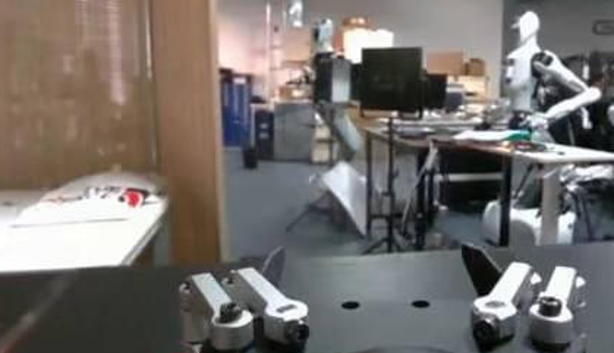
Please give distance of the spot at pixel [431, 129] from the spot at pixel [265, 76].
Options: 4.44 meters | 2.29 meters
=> 4.44 meters
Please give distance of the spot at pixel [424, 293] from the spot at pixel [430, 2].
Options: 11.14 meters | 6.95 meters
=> 6.95 meters
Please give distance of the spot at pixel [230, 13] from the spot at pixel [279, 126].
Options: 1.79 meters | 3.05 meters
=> 1.79 meters
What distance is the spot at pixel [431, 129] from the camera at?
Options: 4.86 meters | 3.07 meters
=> 3.07 meters
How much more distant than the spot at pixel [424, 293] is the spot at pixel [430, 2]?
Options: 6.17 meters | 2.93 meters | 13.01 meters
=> 6.17 meters
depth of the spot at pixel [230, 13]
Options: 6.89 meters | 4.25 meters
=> 6.89 meters
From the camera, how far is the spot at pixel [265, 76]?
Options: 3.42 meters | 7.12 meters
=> 7.12 meters
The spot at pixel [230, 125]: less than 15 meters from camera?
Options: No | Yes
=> Yes
